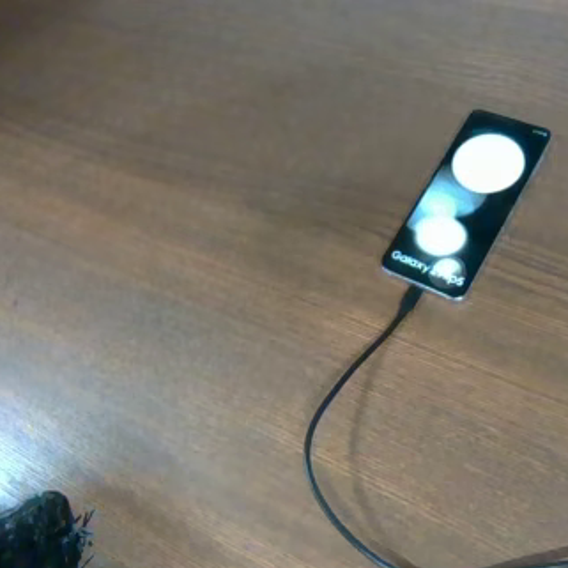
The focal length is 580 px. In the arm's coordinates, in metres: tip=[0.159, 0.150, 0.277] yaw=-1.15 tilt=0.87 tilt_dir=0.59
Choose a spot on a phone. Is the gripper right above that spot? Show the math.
Phone: at (443, 239)
Going straight down, the gripper lands at: (447, 563)
Offset right in the picture ≈ 0.011 m
Offset up in the picture ≈ 0.230 m
Picture right, in the arm's axes = (cos(yaw), sin(yaw)) = (cos(-1.15), sin(-1.15)) = (0.408, -0.913)
Picture up, in the arm's axes = (-sin(yaw), cos(yaw)) = (0.913, 0.408)
Move = offset right × picture right + offset up × picture up = 0.011 × (0.408, -0.913) + 0.230 × (0.913, 0.408) = (0.214, 0.084) m
New position = tip + move = (0.159, 0.150) + (0.214, 0.084) = (0.373, 0.234) m
Length of the move = √(0.214² + 0.084²) = 0.230 m
Lined up (within 0.02 m)? 0.230 ≥ 0.02, so no
